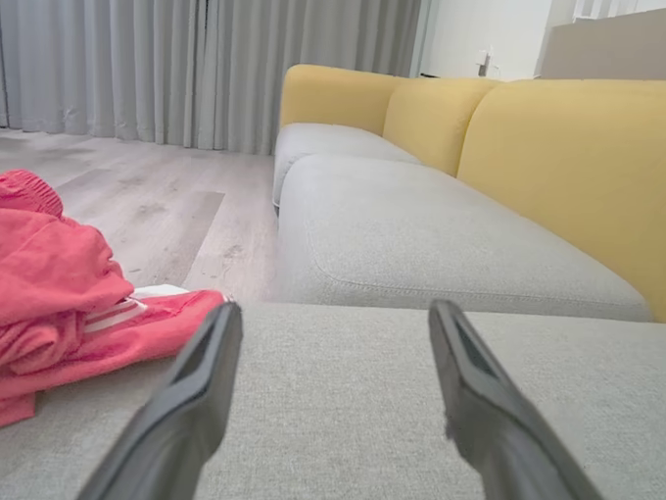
Point [294, 94] is how far from the camera? -> The z-distance from the camera to point [294, 94] is 2.78 m.
Point [493, 451] is how far from the camera? -> The z-distance from the camera to point [493, 451] is 0.08 m.
Point [451, 136] is how far from the camera? -> The z-distance from the camera to point [451, 136] is 1.78 m.
